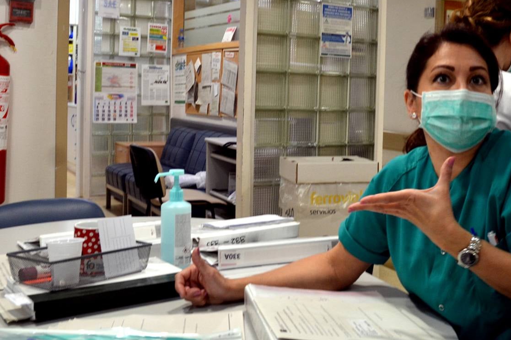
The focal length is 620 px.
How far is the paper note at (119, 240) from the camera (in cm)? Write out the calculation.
Endpoints: (113, 217), (123, 274)
Actual size ≈ 14.4 cm
Size in the image = √((123 − 113)² + (274 − 217)²) = 58 px
Distance = focal length × actual size ÷ size in the image = 620 × 14.4 ÷ 58 = 153.9 cm
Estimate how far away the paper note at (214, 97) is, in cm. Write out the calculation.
Endpoints: (216, 82), (214, 116)
Actual size ≈ 35.5 cm
Size in the image = √((216 − 214)² + (116 − 82)²) = 34 px
Distance = focal length × actual size ÷ size in the image = 620 × 35.5 ÷ 34 = 647.4 cm
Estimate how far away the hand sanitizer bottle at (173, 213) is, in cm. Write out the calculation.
Endpoints: (172, 169), (180, 268)
Actual size ≈ 26.9 cm
Size in the image = √((180 − 172)² + (268 − 169)²) = 99 px
Distance = focal length × actual size ÷ size in the image = 620 × 26.9 ÷ 99 = 168.5 cm
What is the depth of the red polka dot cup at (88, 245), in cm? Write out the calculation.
Endpoints: (84, 221), (92, 276)
Actual size ≈ 13.6 cm
Size in the image = √((92 − 84)² + (276 − 221)²) = 56 px
Distance = focal length × actual size ÷ size in the image = 620 × 13.6 ÷ 56 = 150.6 cm
